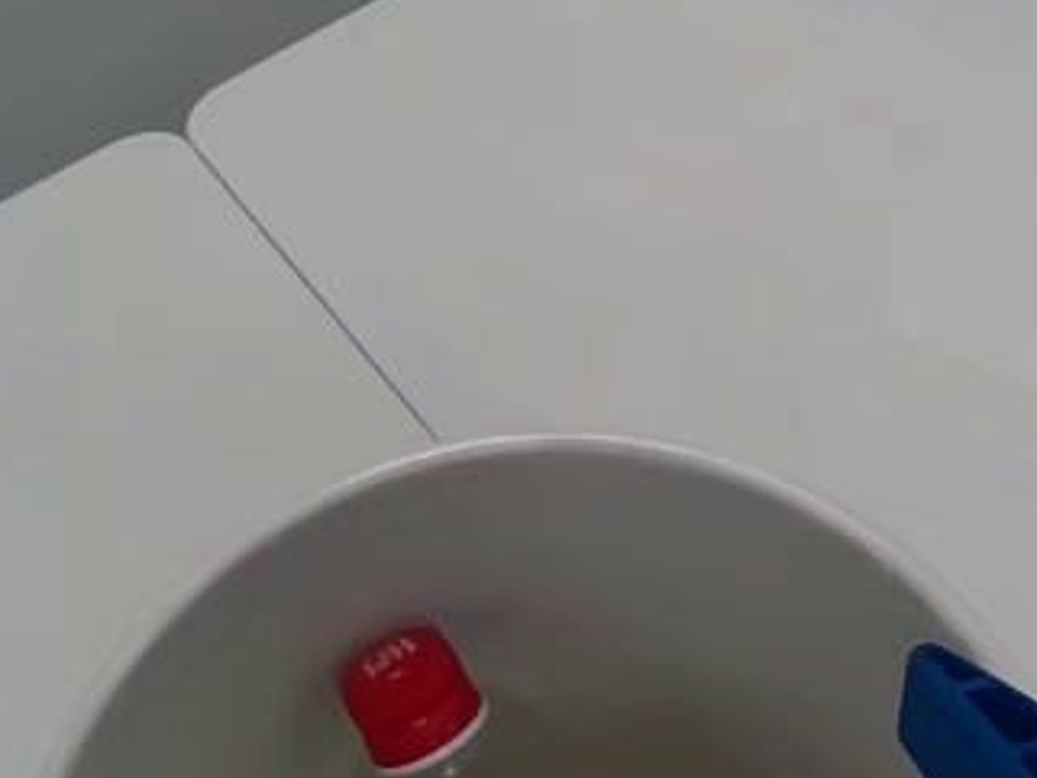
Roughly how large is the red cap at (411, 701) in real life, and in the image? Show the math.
Physical size ≈ 3.2 cm
Edge pixels: (381, 641), (439, 757)
Size in pixels = √((439 - 381)² + (757 - 641)²) = 130 px
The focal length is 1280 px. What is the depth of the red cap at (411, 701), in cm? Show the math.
Depth = focal length · physical size / size in pixels = 1280 · 3.2 / 130 = 31.5 cm
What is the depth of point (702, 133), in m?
0.69
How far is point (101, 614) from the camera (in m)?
0.57
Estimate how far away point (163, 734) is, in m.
0.29
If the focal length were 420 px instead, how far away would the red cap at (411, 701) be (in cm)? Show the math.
Depth = focal length · physical size / size in pixels = 420 · 3.2 / 130 = 10.3 cm
